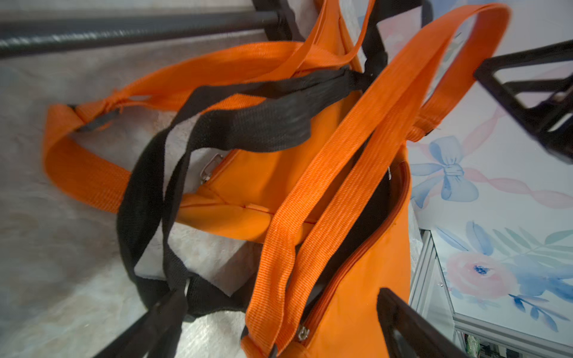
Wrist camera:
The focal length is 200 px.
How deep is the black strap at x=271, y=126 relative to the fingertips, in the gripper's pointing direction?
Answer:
approx. 4.3 cm
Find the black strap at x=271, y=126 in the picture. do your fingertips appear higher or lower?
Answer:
lower
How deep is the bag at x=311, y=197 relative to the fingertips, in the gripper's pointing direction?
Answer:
approx. 5.9 cm
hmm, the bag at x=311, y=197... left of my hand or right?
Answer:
right
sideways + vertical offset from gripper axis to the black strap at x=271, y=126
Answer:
left by 0.6 cm, up by 6.6 cm
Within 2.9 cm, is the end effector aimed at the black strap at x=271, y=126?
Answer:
no
